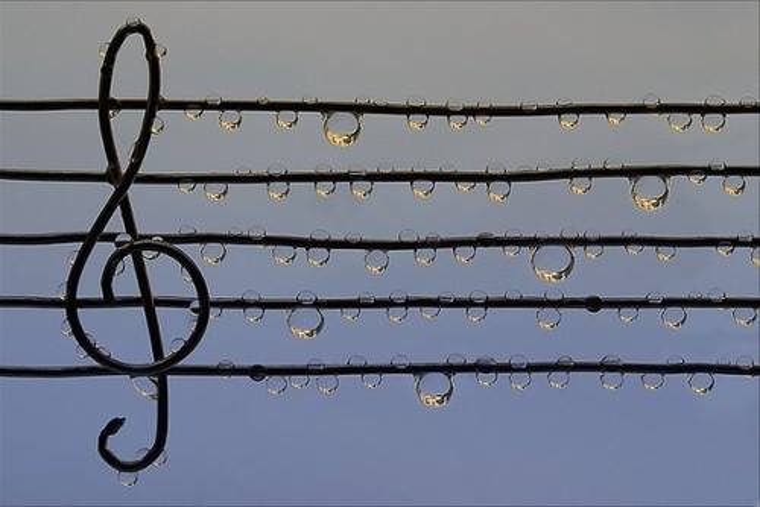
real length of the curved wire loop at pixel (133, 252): 4.7 cm
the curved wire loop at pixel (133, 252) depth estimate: 16.9 cm
